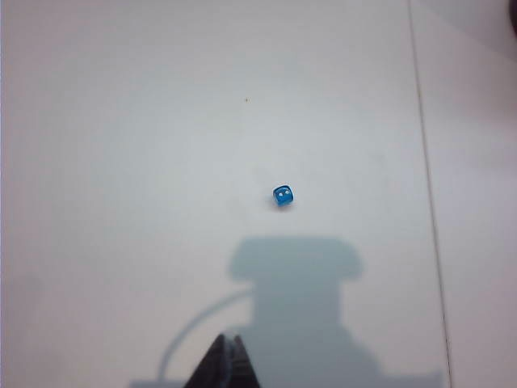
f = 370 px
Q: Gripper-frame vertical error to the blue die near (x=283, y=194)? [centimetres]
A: Shift 5.4 centimetres down.
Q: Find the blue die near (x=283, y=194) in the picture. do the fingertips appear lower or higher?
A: In the picture, the fingertips appear lower than the blue die near (x=283, y=194).
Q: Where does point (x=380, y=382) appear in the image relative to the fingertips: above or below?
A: In the image, point (x=380, y=382) is below the fingertips.
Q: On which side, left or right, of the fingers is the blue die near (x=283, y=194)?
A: Should be right.
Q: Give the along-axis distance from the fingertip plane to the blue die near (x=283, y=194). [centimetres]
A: Still 15.8 centimetres.
